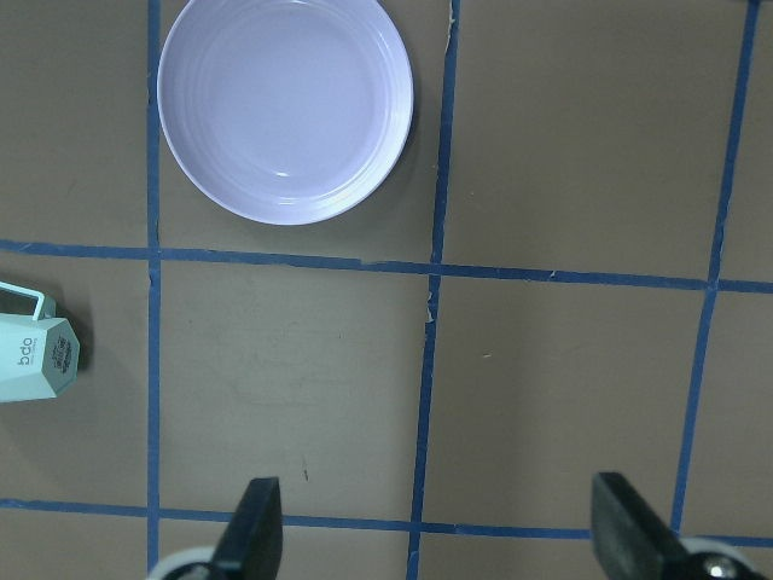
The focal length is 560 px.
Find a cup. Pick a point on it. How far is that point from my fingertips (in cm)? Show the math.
Where the fingertips would meet: pixel (433, 493), depth ≈ 16.0 cm
Cup: pixel (27, 357), depth ≈ 43.1 cm
Forward = object depth − fingertip depth = 43.1 − 16.0 = 27.1 cm
Right of the fingertips ≈ -29.2 cm
Down from the fingertips ≈ -0.7 cm
Straight-line distance = √(forward² + right² + down²) = √(27.1² + (-29.2)² + (-0.7)²) = 39.8 cm
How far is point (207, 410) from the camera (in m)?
0.501
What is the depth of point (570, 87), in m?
0.464
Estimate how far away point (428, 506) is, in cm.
51.4
